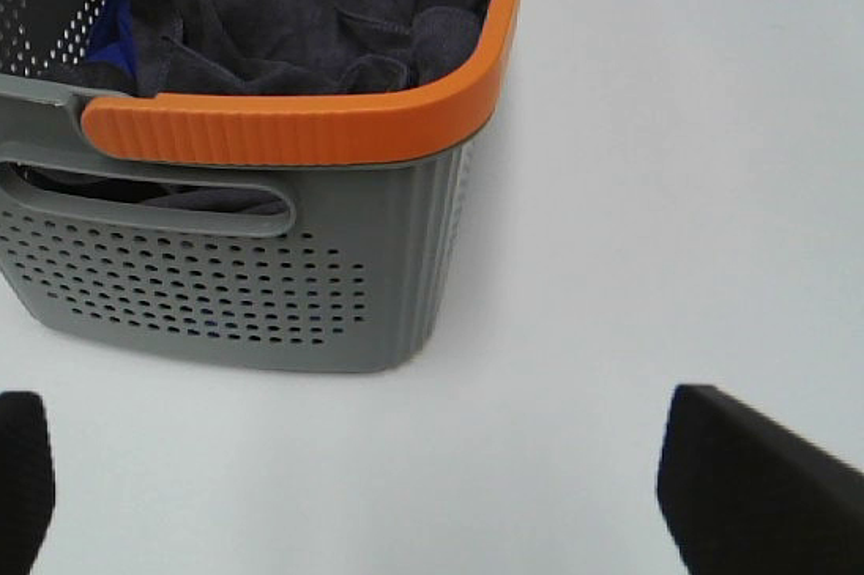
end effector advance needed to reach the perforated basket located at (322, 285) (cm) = 21
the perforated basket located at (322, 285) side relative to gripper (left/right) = left
